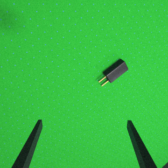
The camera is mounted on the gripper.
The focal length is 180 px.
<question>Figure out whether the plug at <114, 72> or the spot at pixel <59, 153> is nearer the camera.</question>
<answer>The closer one is the plug at <114, 72>.</answer>
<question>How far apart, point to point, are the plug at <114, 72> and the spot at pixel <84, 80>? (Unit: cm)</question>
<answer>6.2 cm or so.</answer>
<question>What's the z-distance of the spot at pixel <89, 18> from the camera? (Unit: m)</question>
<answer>0.309 m or so.</answer>
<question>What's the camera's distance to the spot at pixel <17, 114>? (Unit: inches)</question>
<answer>13.5 in or so.</answer>
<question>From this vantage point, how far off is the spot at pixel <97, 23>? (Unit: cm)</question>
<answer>The camera is 31.9 cm from the spot at pixel <97, 23>.</answer>
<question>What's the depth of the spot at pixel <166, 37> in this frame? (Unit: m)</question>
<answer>Roughly 0.394 m.</answer>
